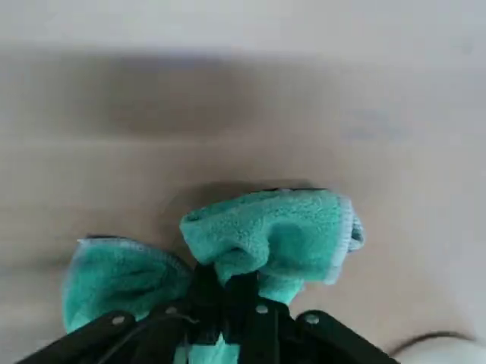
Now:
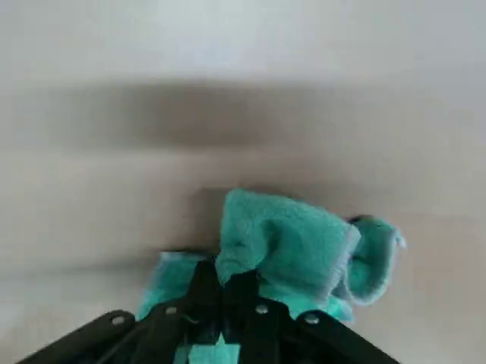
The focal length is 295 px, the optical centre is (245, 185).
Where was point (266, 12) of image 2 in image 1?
out of view
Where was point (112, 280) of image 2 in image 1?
out of view
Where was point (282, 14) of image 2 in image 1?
out of view
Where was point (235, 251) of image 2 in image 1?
moved
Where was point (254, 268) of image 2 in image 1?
moved
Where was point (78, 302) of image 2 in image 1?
out of view
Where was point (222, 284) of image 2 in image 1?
on the gripper
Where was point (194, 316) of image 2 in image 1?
on the gripper
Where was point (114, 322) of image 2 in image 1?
on the gripper
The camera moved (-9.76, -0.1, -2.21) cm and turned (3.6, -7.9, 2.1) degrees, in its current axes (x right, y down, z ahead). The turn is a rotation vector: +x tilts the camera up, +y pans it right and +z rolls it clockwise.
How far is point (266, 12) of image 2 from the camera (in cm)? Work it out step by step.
Same point in image 1: out of view, so can't triangulate
Estimated depth ≈ 12.5 cm
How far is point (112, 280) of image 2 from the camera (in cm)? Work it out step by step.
Same point in image 1: out of view, so can't triangulate
Estimated depth ≈ 17.1 cm
